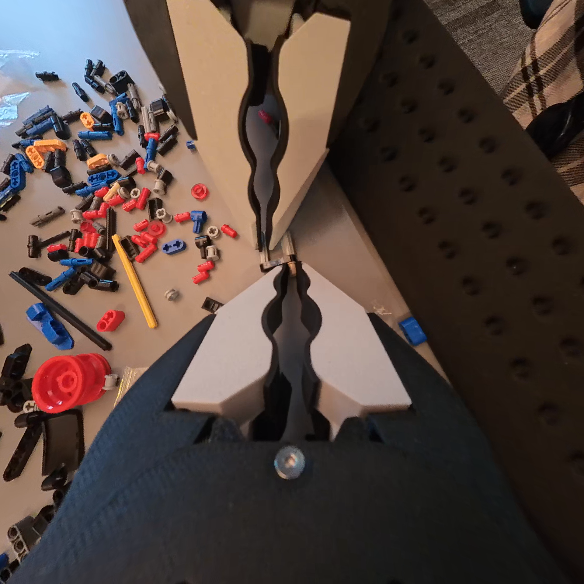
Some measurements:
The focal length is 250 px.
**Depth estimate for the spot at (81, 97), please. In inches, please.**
The camera is 7.5 inches from the spot at (81, 97).

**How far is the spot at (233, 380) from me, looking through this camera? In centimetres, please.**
6.9 centimetres or so.

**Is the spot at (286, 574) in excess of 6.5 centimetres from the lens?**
No

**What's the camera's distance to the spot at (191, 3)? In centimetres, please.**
Somewhere near 8.1 centimetres.

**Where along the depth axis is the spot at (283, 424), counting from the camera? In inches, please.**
Roughly 5.5 inches.

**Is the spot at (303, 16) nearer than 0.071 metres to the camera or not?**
No

